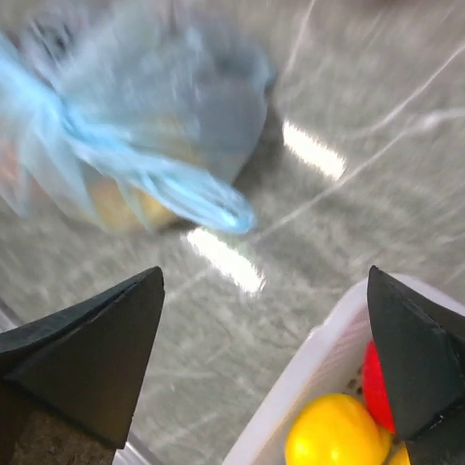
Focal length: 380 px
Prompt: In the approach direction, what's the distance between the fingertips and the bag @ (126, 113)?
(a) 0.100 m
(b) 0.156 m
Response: b

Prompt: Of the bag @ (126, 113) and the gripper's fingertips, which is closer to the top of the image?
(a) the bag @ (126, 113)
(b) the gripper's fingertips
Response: a

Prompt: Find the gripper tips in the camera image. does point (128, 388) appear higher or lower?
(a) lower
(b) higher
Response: a

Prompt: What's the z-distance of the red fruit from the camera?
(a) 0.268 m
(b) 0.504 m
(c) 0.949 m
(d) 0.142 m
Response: a

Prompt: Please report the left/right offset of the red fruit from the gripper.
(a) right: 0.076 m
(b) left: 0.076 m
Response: a

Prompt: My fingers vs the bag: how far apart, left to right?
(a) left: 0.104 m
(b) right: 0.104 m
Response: a

